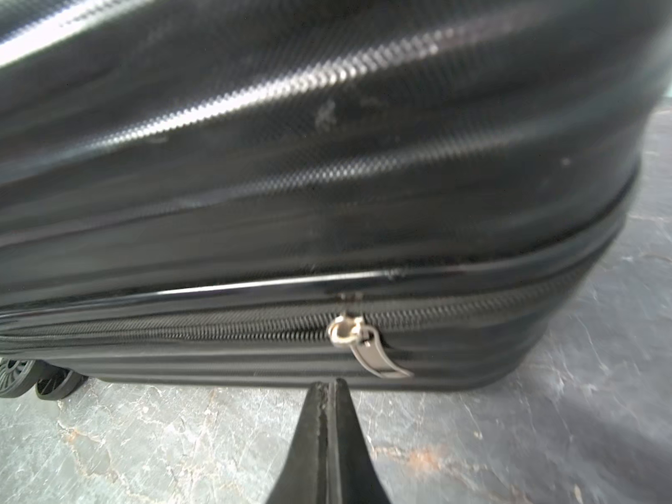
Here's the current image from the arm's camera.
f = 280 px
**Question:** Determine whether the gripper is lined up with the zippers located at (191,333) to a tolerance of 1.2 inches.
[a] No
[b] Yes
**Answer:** a

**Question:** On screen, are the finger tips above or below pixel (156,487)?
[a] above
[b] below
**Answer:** a

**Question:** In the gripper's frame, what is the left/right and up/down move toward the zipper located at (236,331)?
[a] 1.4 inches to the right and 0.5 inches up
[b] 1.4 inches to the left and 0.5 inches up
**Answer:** b

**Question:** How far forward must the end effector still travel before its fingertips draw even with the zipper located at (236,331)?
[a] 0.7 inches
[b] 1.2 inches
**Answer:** a

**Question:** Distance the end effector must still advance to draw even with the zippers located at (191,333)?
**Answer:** 0.9 inches

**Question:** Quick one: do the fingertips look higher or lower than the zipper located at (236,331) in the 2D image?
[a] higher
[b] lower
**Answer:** b

